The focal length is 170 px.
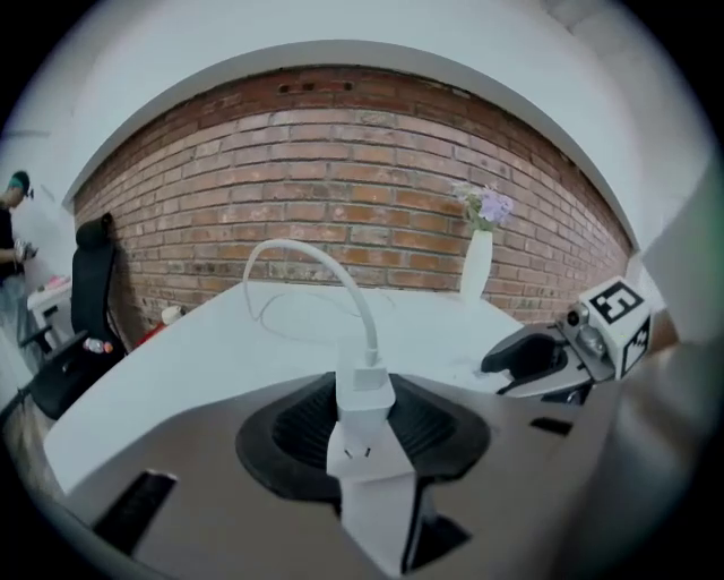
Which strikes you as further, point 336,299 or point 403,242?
point 403,242

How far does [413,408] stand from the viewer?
0.078 m

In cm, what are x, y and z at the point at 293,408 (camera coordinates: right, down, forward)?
(-3.1, 5.3, 6.5)

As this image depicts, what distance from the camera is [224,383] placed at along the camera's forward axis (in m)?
0.160

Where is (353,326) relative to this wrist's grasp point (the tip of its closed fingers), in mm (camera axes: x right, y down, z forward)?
(-25, 18, 210)

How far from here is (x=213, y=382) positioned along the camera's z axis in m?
0.157

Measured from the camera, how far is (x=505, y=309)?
59.8cm

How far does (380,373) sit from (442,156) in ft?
1.962

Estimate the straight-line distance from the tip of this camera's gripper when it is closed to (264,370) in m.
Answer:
0.170

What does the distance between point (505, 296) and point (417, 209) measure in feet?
1.666

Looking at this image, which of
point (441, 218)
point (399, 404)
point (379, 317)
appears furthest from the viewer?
point (441, 218)

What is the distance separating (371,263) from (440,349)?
319 mm

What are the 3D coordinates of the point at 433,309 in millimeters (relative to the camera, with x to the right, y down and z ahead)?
(183, 52, 416)

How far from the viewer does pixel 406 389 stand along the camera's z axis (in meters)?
0.087

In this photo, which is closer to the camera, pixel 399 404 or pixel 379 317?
pixel 399 404

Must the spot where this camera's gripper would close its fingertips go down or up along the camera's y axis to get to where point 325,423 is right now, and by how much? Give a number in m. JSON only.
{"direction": "down", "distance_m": 0.029}

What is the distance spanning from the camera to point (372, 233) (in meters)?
0.480

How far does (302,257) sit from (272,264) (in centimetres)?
10.3

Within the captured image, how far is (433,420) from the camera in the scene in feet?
0.208

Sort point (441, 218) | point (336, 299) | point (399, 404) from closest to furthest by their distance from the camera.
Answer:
1. point (399, 404)
2. point (336, 299)
3. point (441, 218)

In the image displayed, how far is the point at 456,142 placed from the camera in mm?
394

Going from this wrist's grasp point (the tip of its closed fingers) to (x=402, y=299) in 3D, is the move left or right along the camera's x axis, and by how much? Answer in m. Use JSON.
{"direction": "right", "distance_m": 0.102}

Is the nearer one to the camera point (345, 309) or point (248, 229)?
point (345, 309)

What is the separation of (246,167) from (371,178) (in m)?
0.382

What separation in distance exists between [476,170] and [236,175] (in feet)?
2.474

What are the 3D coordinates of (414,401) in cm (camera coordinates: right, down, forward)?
(2.7, 5.9, 7.8)

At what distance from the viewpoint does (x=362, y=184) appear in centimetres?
43.3
